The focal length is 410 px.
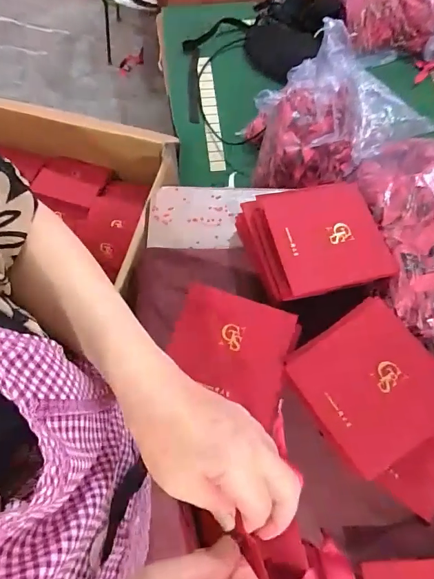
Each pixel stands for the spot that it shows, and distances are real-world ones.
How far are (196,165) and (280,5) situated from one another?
60.3cm

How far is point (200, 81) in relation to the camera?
1.085 metres

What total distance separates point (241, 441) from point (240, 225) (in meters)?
0.394

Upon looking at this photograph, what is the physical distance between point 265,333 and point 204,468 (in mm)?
268

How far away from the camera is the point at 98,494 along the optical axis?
0.277m

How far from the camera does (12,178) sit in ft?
0.935

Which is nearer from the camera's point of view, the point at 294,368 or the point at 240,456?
the point at 240,456

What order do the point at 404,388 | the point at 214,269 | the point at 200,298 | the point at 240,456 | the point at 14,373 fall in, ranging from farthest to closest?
the point at 214,269
the point at 200,298
the point at 404,388
the point at 240,456
the point at 14,373

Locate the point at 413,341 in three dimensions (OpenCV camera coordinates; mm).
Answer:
(219, 57, 469)

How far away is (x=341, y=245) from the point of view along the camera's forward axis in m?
0.536

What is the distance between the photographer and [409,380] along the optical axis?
0.459 meters

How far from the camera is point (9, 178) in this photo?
0.282 metres

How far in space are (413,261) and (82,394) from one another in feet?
1.449

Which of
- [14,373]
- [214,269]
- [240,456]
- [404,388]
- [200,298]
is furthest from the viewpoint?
[214,269]

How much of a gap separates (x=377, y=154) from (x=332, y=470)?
45.5 cm

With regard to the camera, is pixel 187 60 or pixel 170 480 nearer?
pixel 170 480

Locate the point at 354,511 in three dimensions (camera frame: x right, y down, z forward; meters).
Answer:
(0.158, 0.254, 0.492)

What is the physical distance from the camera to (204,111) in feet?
3.541

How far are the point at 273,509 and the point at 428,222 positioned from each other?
41.2 cm

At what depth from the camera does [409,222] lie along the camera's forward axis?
0.539 m

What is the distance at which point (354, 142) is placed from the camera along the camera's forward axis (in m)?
0.642

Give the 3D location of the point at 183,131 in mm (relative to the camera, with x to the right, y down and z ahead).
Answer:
(-88, -411, 1038)

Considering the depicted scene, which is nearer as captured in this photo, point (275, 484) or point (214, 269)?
point (275, 484)
